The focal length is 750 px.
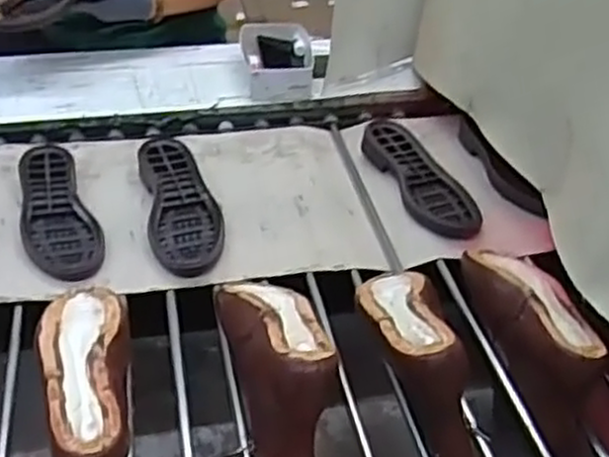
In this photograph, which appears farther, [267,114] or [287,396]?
[267,114]

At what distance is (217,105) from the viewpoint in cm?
121.1

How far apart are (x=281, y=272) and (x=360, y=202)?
0.646ft

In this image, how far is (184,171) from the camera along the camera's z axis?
1.048m

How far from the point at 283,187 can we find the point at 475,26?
0.356 metres

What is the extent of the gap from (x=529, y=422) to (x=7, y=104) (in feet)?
2.989

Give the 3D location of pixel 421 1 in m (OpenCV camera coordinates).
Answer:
(0.197, -0.382, 1.265)

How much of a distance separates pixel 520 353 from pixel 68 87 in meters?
0.844

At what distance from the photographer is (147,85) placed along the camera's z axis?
4.092 feet

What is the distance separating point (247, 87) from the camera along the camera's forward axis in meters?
1.226

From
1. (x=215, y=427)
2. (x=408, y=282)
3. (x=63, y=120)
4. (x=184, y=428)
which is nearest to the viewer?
(x=184, y=428)

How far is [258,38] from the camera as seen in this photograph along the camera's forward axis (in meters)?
1.311

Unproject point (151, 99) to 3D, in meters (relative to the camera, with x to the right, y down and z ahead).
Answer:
(-0.248, -0.209, 1.217)

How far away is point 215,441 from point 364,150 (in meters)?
0.477

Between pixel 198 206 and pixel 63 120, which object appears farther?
pixel 63 120

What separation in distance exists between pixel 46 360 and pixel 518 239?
1.963 feet

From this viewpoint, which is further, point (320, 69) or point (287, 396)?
point (320, 69)

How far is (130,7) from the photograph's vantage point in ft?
4.128

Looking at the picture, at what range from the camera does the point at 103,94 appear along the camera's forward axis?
1.224 m

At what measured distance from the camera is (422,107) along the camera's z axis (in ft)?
4.045

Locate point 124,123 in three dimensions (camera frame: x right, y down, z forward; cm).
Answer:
(-28.5, -16.6, 118.3)

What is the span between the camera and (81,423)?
64.0 cm

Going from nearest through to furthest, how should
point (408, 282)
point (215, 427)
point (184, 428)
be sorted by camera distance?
point (184, 428)
point (408, 282)
point (215, 427)
